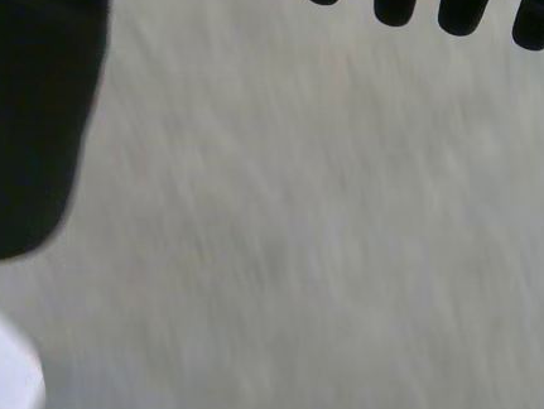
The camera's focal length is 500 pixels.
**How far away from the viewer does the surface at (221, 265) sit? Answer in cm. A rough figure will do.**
I'd estimate 58 centimetres.

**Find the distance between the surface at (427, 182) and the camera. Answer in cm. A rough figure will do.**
Maybe 59 centimetres.

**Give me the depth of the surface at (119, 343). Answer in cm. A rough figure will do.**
Approximately 58 centimetres.

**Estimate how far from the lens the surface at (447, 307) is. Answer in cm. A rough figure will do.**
The camera is 63 centimetres from the surface at (447, 307).

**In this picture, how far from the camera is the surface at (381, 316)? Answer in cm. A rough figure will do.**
I'd estimate 62 centimetres.

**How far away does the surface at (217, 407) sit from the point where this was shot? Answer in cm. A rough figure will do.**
I'd estimate 62 centimetres.

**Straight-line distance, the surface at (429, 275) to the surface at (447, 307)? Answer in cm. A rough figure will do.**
Around 5 centimetres, point to point.

